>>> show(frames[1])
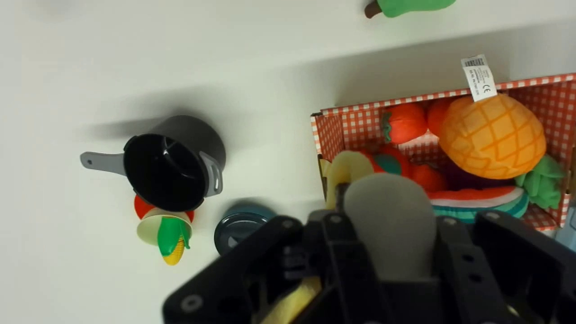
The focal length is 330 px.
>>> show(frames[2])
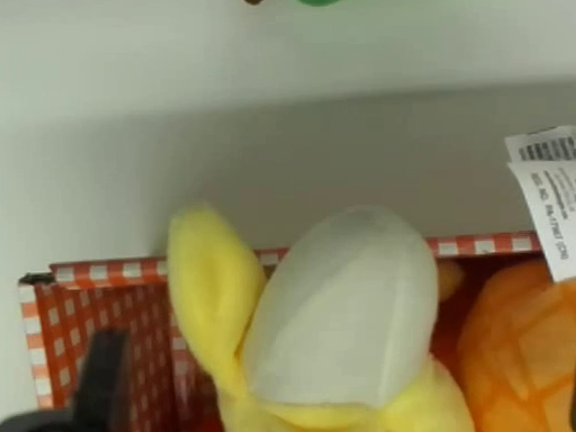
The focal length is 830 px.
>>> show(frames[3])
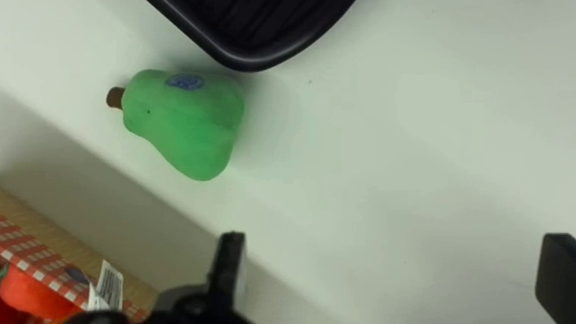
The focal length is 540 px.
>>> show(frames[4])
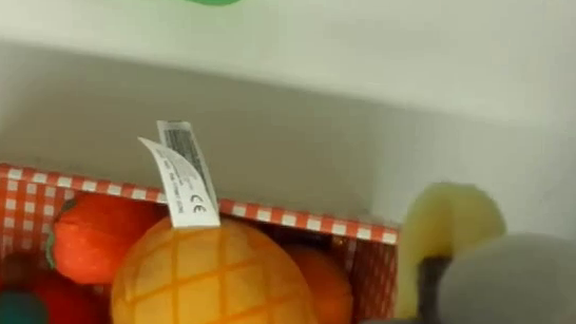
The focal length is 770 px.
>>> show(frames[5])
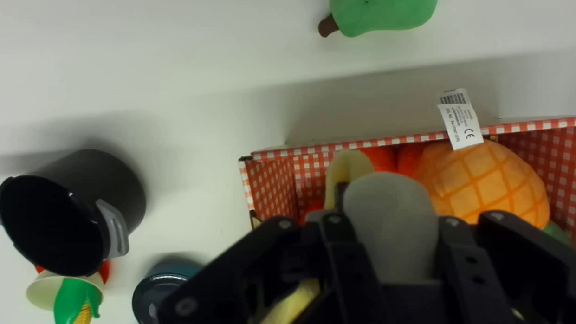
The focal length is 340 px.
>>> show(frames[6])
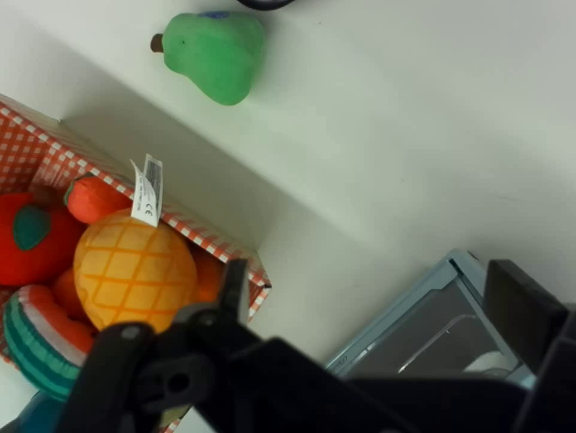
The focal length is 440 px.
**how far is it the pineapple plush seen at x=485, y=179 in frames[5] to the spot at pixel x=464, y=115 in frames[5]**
1.8 inches

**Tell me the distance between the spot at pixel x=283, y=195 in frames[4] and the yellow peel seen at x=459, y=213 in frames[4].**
9.9 inches

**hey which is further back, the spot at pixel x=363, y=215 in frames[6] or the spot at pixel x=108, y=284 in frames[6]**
The spot at pixel x=363, y=215 in frames[6]

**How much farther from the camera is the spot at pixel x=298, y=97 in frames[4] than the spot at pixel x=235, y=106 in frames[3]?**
2.7 inches

